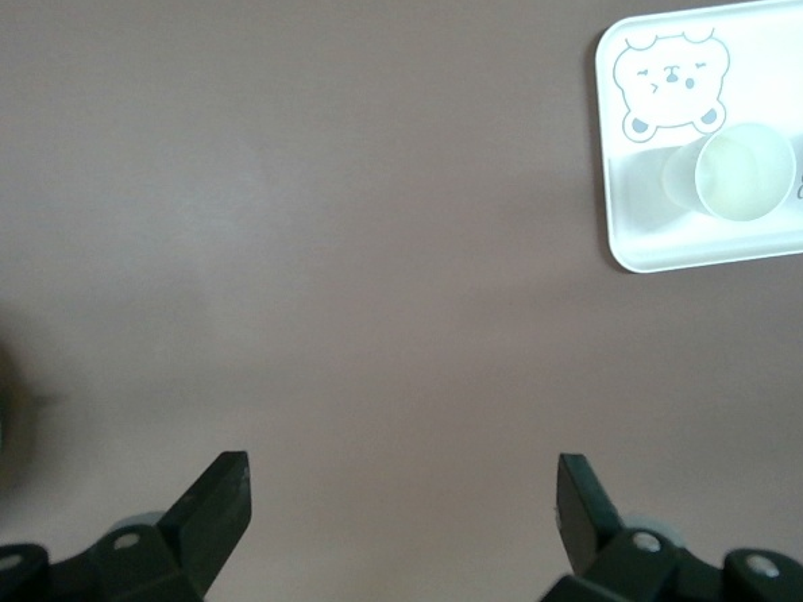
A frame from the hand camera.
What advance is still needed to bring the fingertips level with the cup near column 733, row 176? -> The approach depth from the fingertips to the cup near column 733, row 176 is about 311 mm.
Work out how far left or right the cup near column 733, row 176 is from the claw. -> Centering the tool tip on the cup near column 733, row 176 calls for a sideways translation of 274 mm right.
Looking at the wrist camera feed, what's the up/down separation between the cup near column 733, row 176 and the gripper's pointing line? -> In the gripper's frame, the cup near column 733, row 176 sits relative to its pointing line, up or down, at 131 mm up.
